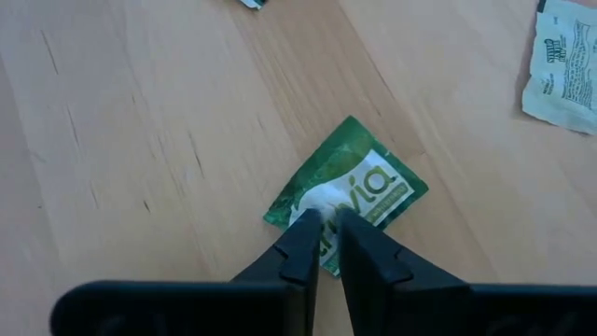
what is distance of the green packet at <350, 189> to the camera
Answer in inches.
4.5
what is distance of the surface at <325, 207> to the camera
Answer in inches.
4.5
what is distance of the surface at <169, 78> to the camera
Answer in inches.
5.1
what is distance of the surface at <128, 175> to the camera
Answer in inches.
4.7
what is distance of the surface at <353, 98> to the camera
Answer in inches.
5.1
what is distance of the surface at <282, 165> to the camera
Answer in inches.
4.7
